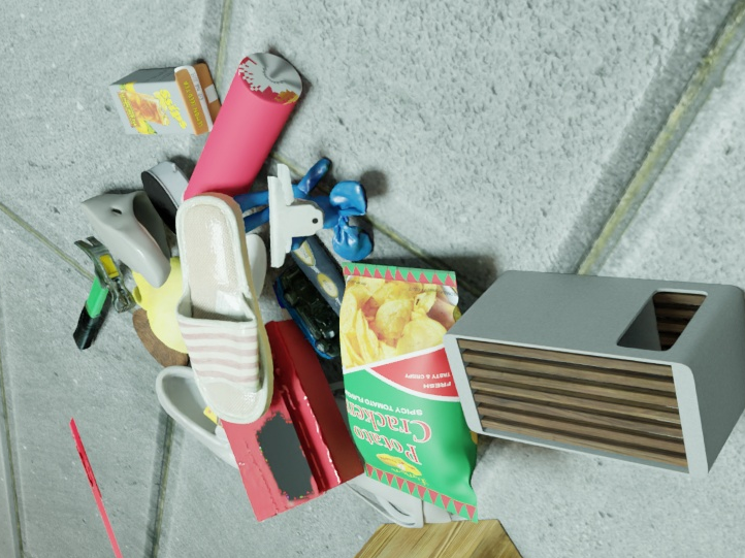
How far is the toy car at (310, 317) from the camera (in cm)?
111.7
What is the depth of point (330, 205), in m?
0.98
